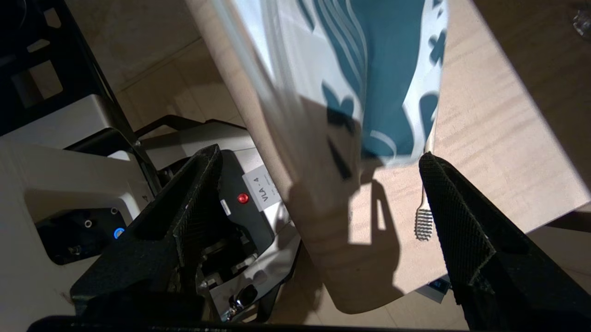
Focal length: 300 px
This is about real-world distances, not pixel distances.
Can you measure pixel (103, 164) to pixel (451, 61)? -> 35.8 cm
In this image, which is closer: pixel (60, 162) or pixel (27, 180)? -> pixel (27, 180)
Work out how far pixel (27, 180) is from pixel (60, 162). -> 4.7 cm
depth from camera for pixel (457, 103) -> 23.4 cm
